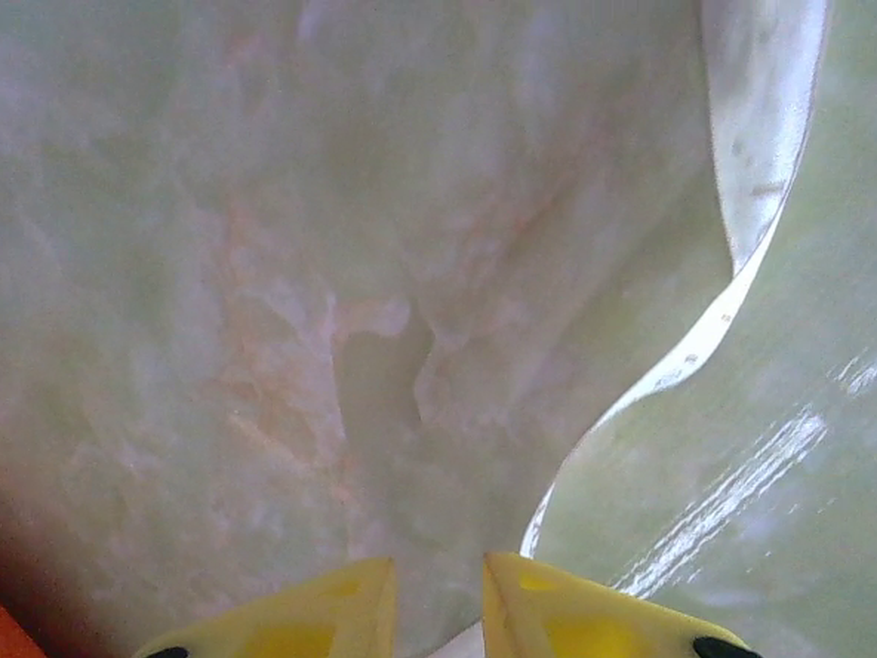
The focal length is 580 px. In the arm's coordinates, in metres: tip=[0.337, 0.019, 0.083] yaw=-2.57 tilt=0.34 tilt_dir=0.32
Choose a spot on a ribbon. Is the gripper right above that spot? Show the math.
Ribbon: pixel (757, 148)
Going straight down, the gripper lands at: (521, 403)
Offset right in the image ≈ 0.048 m
Offset up in the image ≈ 0.063 m
Image right, in the arm's axes = (cos(yaw), sin(yaw)) = (cos(-2.57), sin(-2.57)) = (-0.841, -0.541)
Image up, in the arm's axes = (-sin(yaw), cos(yaw)) = (0.541, -0.841)
Move = offset right × image right + offset up × image up = 0.048 × (-0.841, -0.541) + 0.063 × (0.541, -0.841) = (-0.006, -0.079) m
Target = tip + move = (0.337, 0.019) + (-0.006, -0.079) = (0.331, -0.060) m
Distance to move = √((-0.006)² + (-0.079)²) = 0.079 m
Lined up (within 0.02 m)? 0.079 ≥ 0.02, so no
